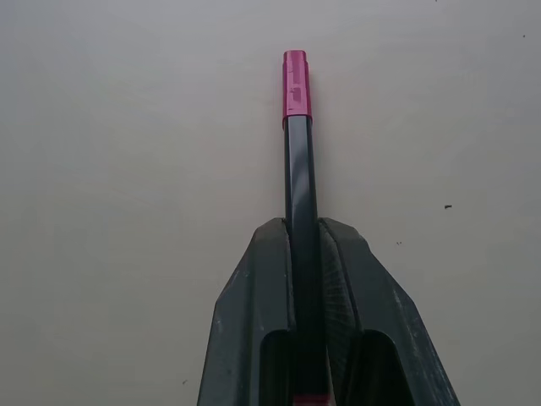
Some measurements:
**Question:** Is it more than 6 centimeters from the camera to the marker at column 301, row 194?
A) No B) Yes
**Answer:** B

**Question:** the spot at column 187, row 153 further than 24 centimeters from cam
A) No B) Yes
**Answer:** A

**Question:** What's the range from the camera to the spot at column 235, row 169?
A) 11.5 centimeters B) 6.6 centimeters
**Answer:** A

